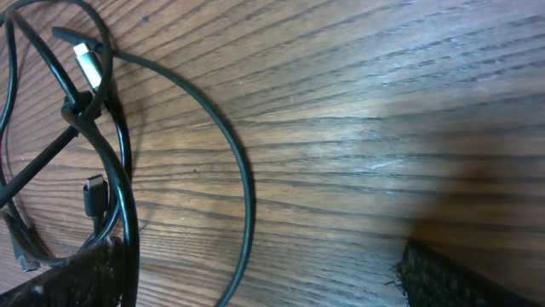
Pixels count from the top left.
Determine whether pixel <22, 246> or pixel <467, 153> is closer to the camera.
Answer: Pixel <467, 153> is closer.
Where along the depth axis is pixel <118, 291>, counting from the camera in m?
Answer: It's 0.084 metres away.
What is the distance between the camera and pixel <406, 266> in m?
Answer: 0.092 metres from the camera.
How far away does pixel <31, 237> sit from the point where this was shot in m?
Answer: I'd estimate 0.229 metres.
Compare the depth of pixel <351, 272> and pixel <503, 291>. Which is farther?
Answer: pixel <351, 272>
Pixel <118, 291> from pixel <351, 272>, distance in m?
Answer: It comes to 0.082 metres.
